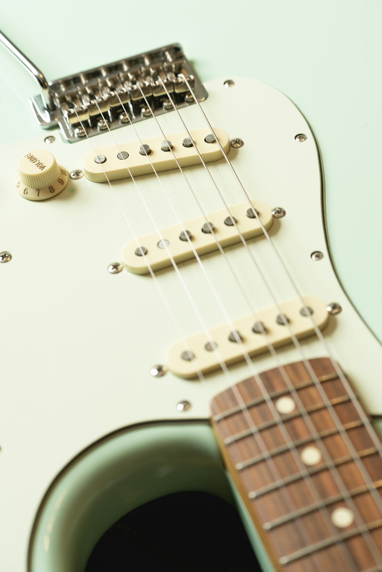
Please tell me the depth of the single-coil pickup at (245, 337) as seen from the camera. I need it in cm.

34 cm

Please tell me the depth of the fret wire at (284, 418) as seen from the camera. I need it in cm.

31 cm

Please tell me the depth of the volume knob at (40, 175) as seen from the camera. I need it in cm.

38 cm

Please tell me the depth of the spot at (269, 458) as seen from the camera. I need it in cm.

31 cm

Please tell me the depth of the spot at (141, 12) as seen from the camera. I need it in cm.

47 cm

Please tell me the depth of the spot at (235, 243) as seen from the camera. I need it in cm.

37 cm

